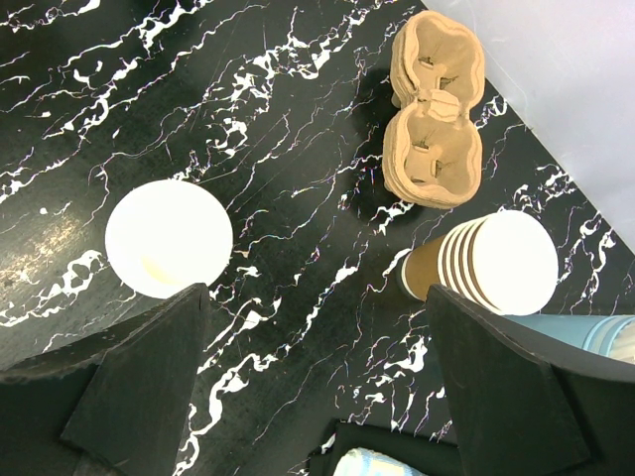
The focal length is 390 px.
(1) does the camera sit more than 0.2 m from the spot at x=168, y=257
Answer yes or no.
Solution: Yes.
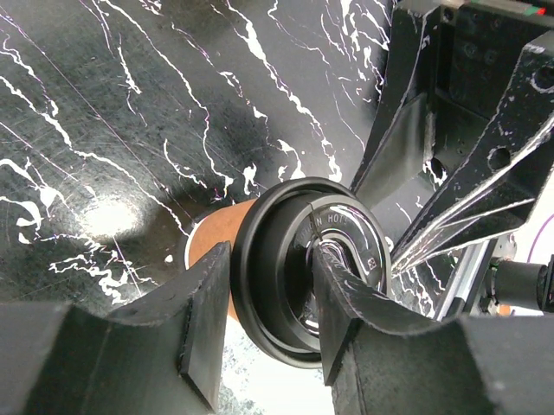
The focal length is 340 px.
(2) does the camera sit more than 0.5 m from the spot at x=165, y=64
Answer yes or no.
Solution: No.
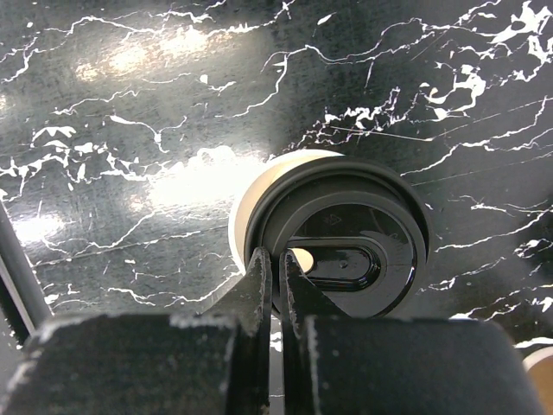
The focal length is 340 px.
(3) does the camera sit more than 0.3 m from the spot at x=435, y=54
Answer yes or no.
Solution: No.
